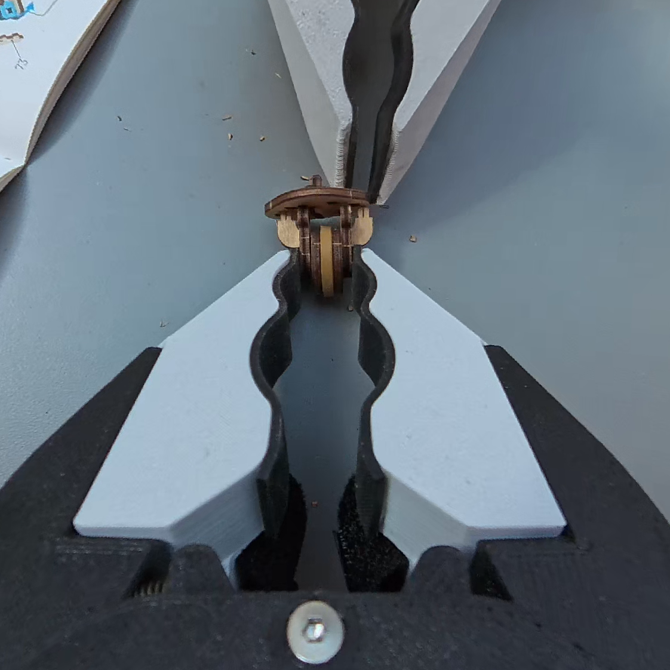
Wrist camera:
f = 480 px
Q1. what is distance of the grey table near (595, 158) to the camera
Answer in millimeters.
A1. Seen from the camera, the grey table near (595, 158) lies at a depth of 186 millimeters.

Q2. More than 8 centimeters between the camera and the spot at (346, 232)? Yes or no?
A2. Yes.

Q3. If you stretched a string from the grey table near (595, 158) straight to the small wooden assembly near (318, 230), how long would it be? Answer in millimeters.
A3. A string stretched from the grey table near (595, 158) to the small wooden assembly near (318, 230) would measure 125 millimeters.

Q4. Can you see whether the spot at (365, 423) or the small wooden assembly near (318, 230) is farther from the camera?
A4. From the camera's viewpoint, the farther of the spot at (365, 423) and the small wooden assembly near (318, 230) is the small wooden assembly near (318, 230).

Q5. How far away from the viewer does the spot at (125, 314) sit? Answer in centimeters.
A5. The z-distance from the camera to the spot at (125, 314) is 14.2 centimeters.

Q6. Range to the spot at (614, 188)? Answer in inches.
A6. The depth of the spot at (614, 188) is 7.3 inches.

